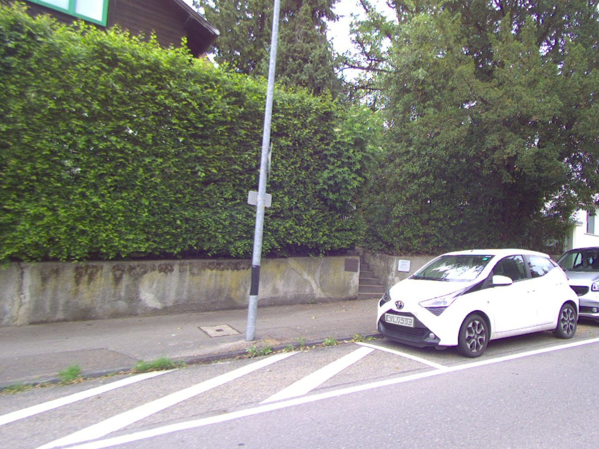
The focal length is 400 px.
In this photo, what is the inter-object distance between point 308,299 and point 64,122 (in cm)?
585

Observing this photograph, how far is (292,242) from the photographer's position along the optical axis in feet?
31.1

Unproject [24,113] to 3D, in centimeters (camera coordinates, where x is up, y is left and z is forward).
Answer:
(165, 424, 636)

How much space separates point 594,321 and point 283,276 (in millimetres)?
6223

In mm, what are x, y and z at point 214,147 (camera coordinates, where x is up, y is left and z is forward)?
(1477, 1682, 8045)

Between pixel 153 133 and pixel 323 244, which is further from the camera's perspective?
pixel 323 244

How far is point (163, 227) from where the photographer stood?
7731mm

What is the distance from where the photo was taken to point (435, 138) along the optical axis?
358 inches

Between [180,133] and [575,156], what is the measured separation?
10095 millimetres

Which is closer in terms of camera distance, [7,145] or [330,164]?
[7,145]

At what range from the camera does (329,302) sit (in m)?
9.04

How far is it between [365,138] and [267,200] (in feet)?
9.36

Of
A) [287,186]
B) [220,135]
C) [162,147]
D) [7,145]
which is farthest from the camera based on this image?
[287,186]

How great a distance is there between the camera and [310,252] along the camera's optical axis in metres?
9.53

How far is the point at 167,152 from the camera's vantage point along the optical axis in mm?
7575

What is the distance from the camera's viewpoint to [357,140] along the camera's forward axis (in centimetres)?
958

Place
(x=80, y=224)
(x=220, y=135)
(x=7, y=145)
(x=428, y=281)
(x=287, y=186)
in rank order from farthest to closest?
1. (x=287, y=186)
2. (x=220, y=135)
3. (x=80, y=224)
4. (x=7, y=145)
5. (x=428, y=281)

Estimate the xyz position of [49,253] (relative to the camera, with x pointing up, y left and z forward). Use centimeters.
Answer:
(-48, 429, 703)

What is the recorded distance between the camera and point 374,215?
12479 mm

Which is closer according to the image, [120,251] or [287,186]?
[120,251]

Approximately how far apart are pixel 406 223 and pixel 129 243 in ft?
23.3

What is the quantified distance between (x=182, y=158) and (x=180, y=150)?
0.17 m

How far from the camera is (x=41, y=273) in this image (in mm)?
6937
